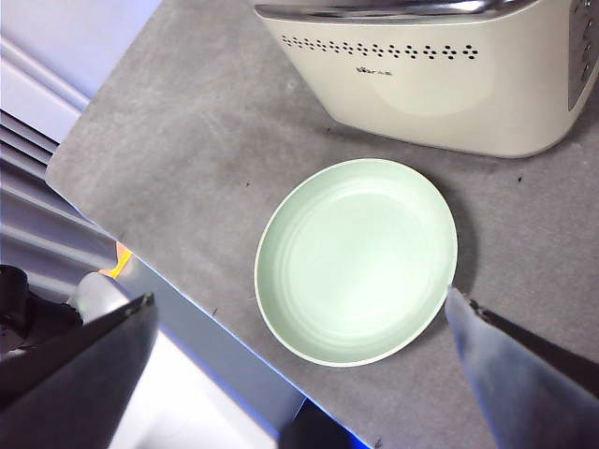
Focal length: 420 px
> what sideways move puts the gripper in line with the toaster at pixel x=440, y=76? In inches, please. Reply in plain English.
4 in right to line up with the toaster at pixel x=440, y=76.
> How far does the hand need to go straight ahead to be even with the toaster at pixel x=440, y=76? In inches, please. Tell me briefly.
It's 8 in.
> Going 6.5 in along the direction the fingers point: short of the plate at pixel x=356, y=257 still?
Yes.
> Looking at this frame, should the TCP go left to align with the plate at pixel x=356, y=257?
No.
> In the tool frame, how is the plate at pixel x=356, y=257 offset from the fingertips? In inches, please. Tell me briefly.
Go 2 in right, 4 in down and 10 in forward.
